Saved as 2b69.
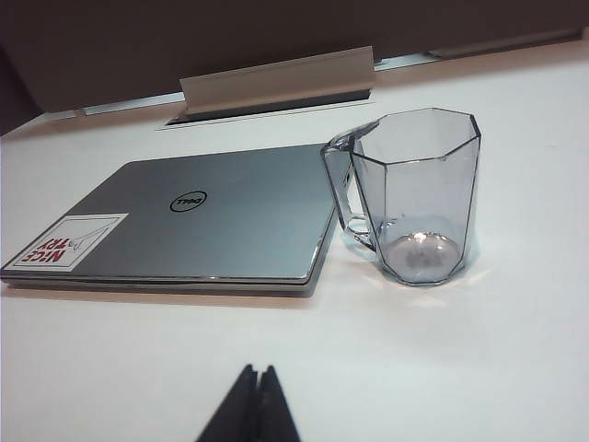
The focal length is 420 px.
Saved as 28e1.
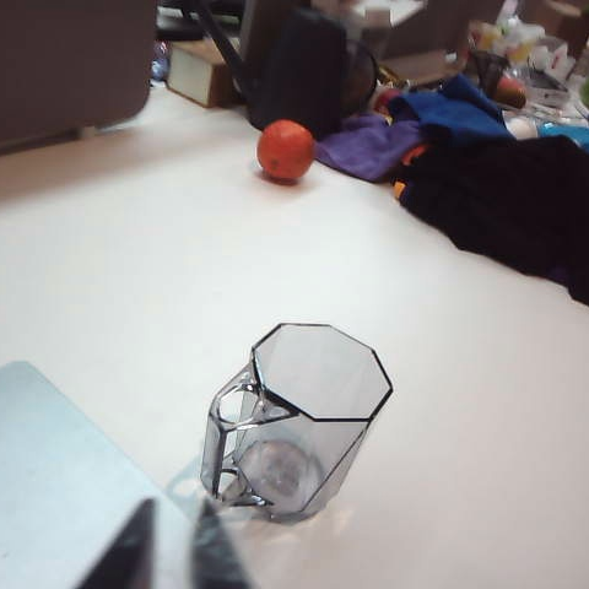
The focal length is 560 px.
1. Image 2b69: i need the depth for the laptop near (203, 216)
~0.405 meters
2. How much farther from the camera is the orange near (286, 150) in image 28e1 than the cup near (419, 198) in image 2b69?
0.458 meters
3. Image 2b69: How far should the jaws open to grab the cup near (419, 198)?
~0.098 meters
